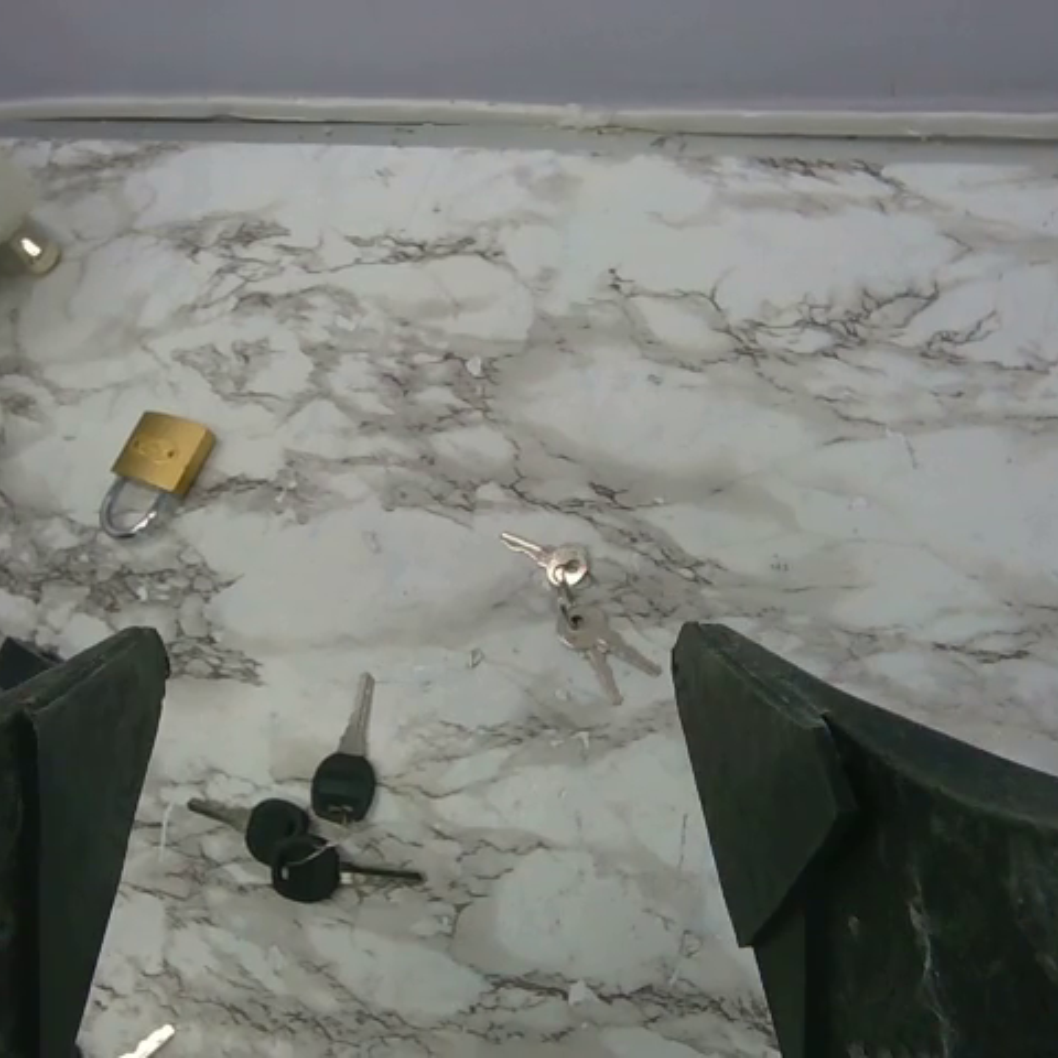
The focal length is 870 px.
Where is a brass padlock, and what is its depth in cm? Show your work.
Position in the image: (162, 457)
Edge pixels: (119, 537), (183, 419)
Size in pixels = sqrt((183 - 119)^2 + (537 - 419)^2) = 134 px
Physical size: about 7.2 cm
Distance = focal length * physical size / size in pixels = 870 * 7.2 / 134 = 46.7 cm
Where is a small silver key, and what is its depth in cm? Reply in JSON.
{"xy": [583, 627], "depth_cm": 36.2}
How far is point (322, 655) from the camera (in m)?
0.396
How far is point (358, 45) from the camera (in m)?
0.531
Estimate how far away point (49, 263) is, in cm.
57.7
